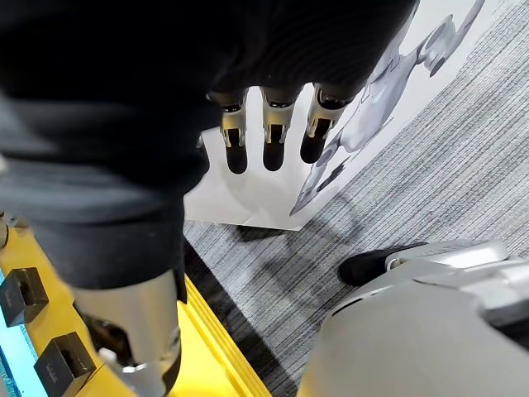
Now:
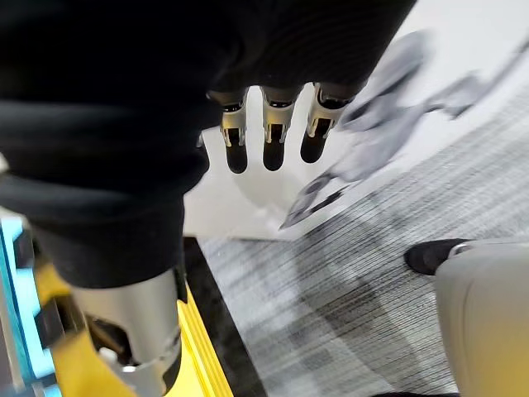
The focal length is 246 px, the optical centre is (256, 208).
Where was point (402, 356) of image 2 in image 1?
hidden
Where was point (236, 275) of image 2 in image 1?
[246, 281]
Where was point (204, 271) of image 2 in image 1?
[211, 285]
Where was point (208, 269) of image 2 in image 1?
[215, 281]
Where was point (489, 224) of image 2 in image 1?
[480, 173]
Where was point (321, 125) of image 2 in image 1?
on the gripper
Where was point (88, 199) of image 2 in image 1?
on the gripper
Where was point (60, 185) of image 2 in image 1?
on the gripper
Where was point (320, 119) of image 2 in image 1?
on the gripper
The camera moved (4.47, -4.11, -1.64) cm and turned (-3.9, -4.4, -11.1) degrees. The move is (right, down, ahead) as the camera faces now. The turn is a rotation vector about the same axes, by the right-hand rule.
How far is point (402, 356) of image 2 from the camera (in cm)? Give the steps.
Match in image 1: hidden, so can't triangulate
Estimated depth ≈ 49.2 cm
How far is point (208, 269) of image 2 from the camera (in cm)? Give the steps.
Match in image 1: (215, 281)
Lens distortion: small
Without the rotation = (215, 281) rotated by (3.9, 4.4, 11.1) degrees = (223, 255)
Shift in x = 223 - 208 = 15 px
Pixels from centre = 223 - 256 = -33 px
Depth = (focal length × move right - pixels from centre × move ahead) / shift = (246 × 4.47 - (-33) × (-1.64)) / 15 = (1099.62 - 54.12) / 15 = 1045.5 / 15 = 69.7 cm
